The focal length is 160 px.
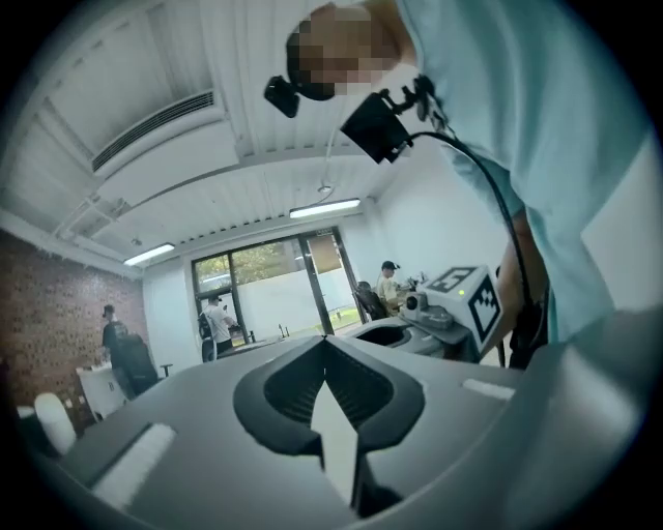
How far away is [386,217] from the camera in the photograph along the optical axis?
3.193m

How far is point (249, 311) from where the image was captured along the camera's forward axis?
3015 millimetres

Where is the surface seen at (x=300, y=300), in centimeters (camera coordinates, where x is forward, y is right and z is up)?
(325.5, -60.5, -83.7)

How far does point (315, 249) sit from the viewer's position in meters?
3.567

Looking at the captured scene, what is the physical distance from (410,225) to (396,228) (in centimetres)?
40.4

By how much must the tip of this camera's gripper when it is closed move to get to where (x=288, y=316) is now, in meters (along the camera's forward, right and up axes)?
(3.018, -0.863, -1.096)

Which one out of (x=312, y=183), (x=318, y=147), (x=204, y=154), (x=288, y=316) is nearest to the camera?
(x=204, y=154)

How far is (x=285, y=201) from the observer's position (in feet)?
8.912

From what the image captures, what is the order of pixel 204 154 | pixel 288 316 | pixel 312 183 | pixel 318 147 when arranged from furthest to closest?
pixel 288 316, pixel 312 183, pixel 318 147, pixel 204 154

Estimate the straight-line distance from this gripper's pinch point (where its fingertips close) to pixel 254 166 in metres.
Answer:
2.054

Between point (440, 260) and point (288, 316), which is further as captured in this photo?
point (288, 316)

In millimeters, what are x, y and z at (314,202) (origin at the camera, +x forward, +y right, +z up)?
(3052, -301, 1207)

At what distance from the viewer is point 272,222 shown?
3115mm

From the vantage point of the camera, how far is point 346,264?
11.789 ft

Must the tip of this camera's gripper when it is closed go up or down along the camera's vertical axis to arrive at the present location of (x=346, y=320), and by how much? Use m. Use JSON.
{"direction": "down", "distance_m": 1.236}

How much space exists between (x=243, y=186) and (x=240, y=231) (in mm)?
1177

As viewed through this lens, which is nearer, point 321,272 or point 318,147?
point 318,147

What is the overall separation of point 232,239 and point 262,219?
30.93 inches

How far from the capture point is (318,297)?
10.878ft

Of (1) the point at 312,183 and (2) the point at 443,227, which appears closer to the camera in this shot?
(2) the point at 443,227

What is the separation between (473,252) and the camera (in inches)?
63.63

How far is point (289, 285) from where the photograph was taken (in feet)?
10.821

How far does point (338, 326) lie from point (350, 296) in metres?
0.716

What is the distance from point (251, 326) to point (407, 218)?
376.0 cm

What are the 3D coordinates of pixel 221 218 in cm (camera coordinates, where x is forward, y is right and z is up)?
(249.7, -198.8, 78.9)

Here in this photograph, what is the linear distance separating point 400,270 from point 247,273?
3319mm

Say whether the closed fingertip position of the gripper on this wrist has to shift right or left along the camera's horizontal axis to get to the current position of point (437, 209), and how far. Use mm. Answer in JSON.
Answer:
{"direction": "right", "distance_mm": 1610}
